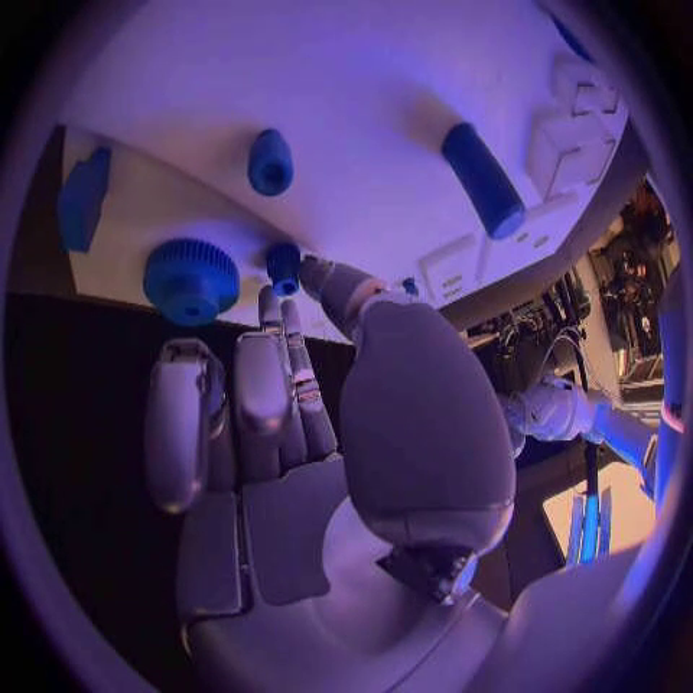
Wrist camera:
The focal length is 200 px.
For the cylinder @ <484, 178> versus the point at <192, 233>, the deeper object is the point at <192, 233>.
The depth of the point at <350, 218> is 9.1cm.
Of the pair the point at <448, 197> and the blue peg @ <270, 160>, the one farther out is the point at <448, 197>.
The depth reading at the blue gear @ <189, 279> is 8.4cm.
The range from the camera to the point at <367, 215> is 9.2cm.
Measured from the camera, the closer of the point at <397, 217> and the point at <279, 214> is the point at <279, 214>.
